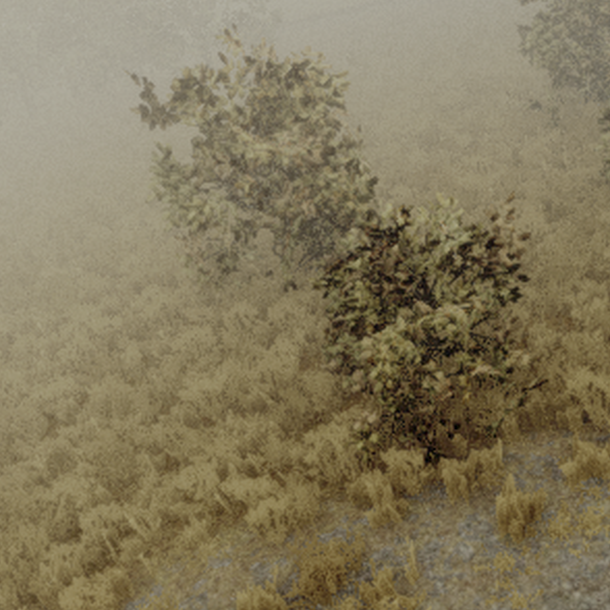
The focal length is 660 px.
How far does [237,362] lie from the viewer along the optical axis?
29.0 ft

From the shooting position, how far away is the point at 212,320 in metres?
10.3

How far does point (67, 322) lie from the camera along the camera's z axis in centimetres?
1219

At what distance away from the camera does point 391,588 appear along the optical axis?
207 inches

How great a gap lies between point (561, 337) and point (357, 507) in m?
3.57

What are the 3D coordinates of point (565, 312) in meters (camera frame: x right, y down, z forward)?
(3.58, 0.11, 8.77)

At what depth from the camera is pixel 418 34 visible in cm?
3115

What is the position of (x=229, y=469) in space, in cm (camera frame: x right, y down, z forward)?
(-81, 186, 735)

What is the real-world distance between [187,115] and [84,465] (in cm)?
512

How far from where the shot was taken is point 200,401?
27.2 feet

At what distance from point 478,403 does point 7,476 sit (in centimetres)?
545

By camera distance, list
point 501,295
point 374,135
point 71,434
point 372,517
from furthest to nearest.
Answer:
point 374,135
point 71,434
point 501,295
point 372,517

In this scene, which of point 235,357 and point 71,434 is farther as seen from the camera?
point 235,357

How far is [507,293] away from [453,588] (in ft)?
9.56

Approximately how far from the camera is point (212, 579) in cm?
608

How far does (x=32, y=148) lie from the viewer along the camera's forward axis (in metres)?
27.8

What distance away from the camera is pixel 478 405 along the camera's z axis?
23.0ft

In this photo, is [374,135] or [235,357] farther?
[374,135]

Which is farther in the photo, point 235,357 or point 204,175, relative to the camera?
point 204,175

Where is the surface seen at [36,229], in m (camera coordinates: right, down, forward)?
(-6.51, -1.74, 17.68)

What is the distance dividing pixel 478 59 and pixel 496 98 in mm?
5997

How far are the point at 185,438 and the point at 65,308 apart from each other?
5.28 metres

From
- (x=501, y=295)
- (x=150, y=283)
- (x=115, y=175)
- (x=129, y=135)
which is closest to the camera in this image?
(x=501, y=295)
